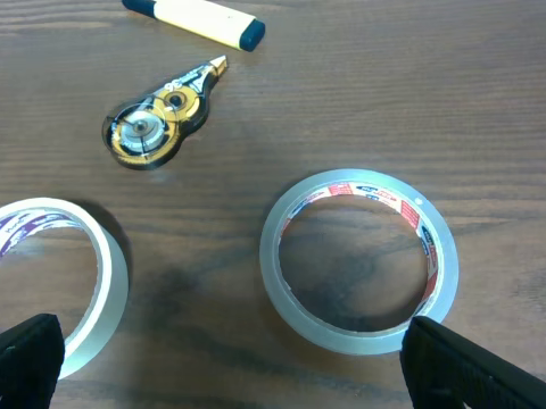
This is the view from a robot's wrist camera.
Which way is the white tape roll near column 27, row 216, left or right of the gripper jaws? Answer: left
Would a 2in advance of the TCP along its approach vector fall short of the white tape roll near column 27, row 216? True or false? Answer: true
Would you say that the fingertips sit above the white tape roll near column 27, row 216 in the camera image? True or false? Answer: false
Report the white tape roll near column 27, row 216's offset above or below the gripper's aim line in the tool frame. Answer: 0.8in down
